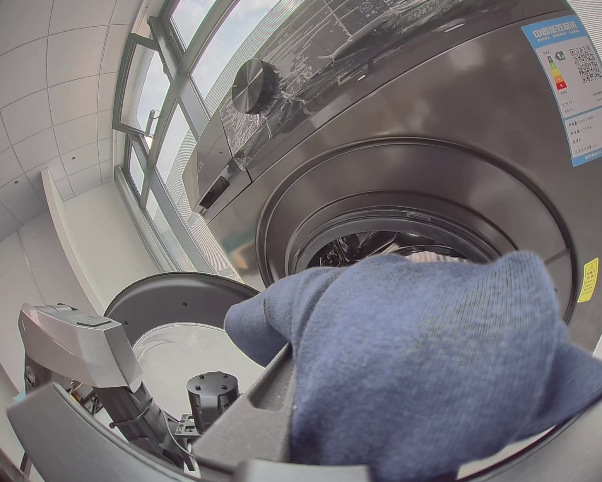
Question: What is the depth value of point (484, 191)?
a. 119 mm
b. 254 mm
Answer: a

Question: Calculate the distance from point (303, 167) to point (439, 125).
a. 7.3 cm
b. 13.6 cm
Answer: b

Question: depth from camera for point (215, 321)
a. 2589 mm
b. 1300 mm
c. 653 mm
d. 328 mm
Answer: d

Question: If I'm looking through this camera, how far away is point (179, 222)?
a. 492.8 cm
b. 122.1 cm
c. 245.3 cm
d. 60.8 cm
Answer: c

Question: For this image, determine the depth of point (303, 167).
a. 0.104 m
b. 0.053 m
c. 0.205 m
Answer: c

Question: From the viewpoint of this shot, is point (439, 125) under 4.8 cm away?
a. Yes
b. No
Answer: b

